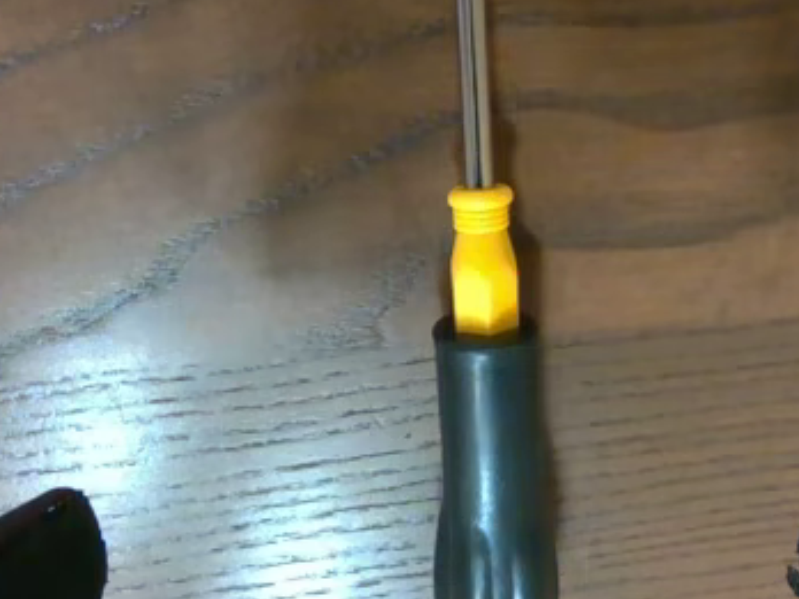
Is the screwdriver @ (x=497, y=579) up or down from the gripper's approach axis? down
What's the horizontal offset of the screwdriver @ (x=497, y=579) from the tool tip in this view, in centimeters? 1.1 centimeters right
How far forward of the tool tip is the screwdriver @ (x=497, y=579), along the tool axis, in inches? 1.1 inches
